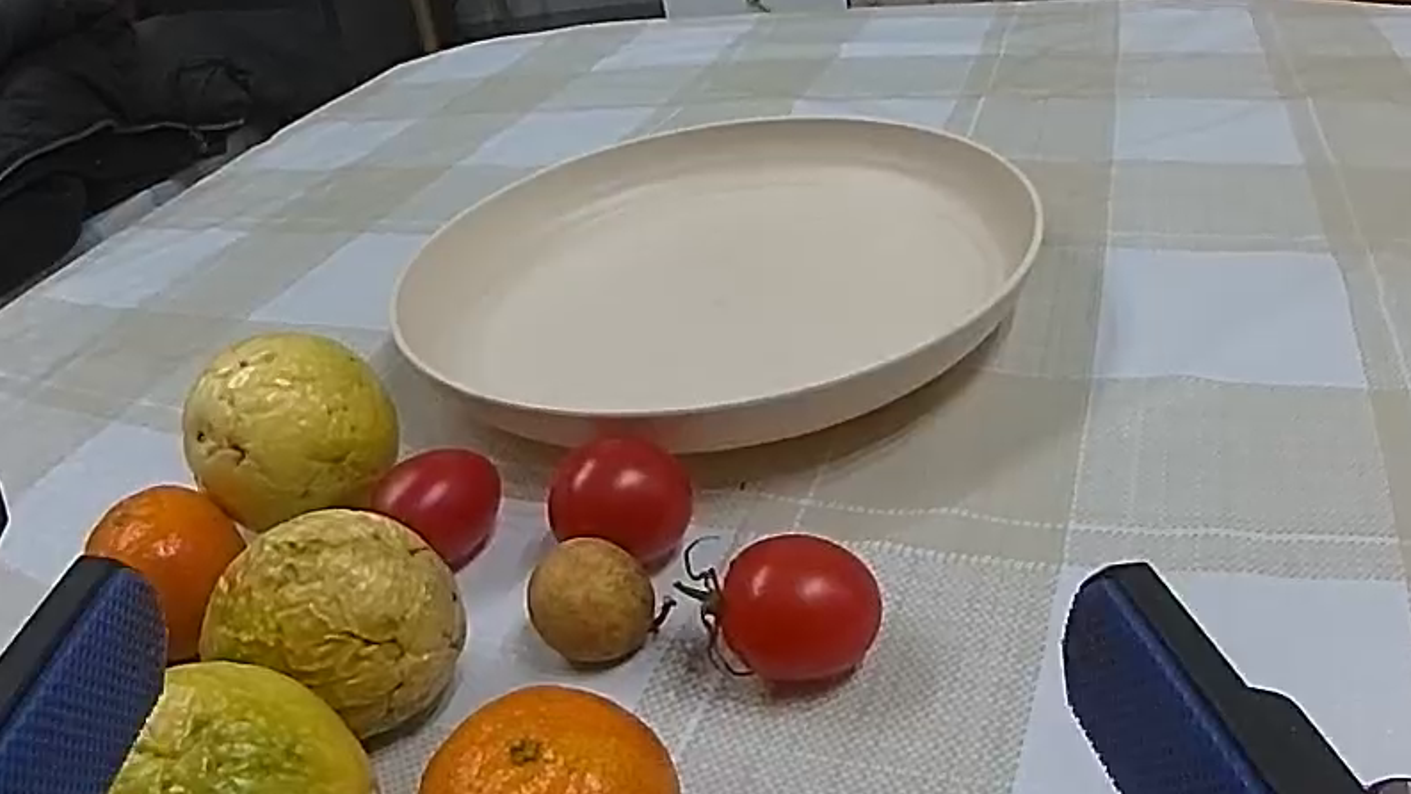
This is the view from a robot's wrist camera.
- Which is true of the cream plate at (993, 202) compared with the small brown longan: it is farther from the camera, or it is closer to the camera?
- Farther
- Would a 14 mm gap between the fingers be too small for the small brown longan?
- Yes
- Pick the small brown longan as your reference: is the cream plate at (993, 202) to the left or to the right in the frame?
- Right
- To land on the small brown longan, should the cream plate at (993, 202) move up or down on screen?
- Down
